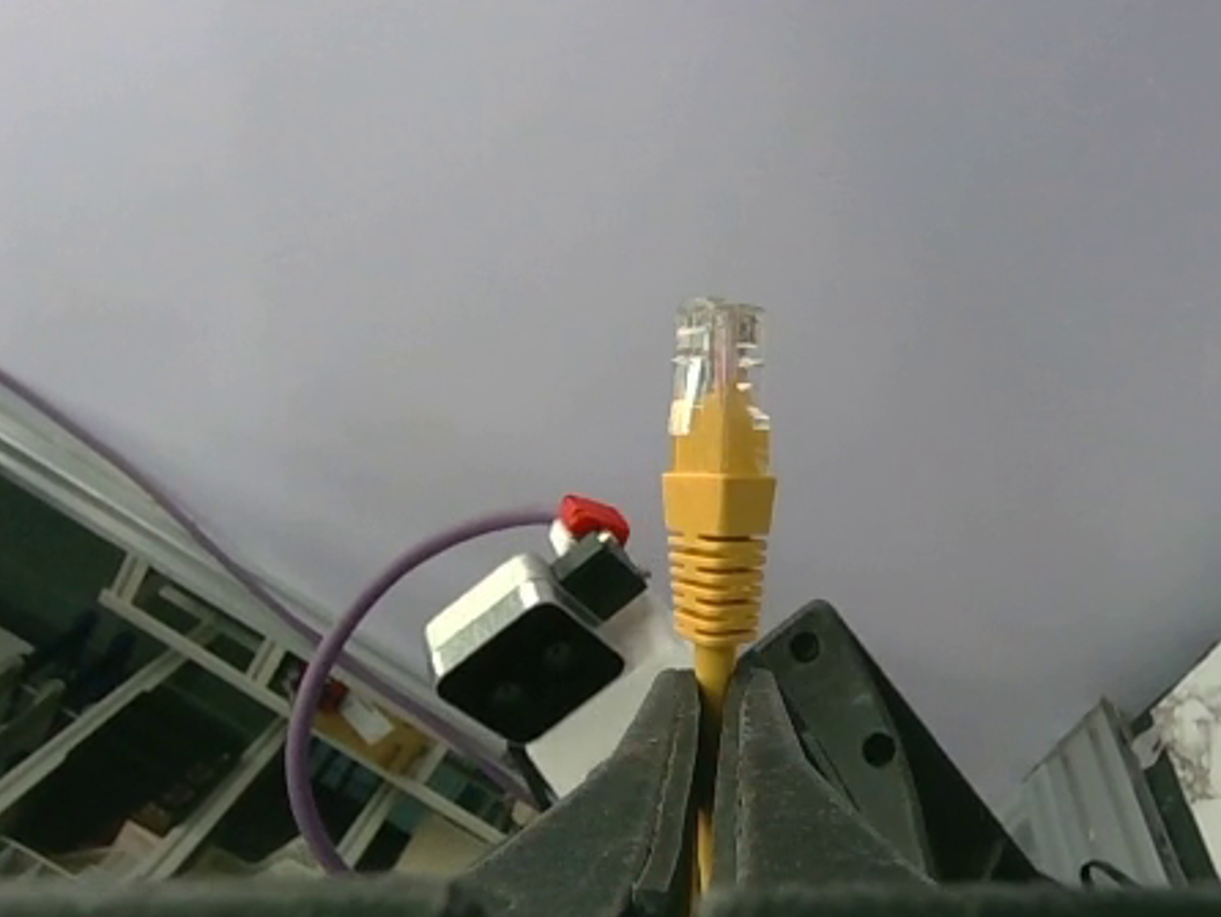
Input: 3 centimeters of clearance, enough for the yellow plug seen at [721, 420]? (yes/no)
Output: Yes.
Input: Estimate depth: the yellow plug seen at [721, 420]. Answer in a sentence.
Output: Measured from the camera, the yellow plug seen at [721, 420] is 0.129 meters away.
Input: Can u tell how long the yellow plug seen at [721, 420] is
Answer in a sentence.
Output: The overall length of the yellow plug seen at [721, 420] works out to 0.049 meters.
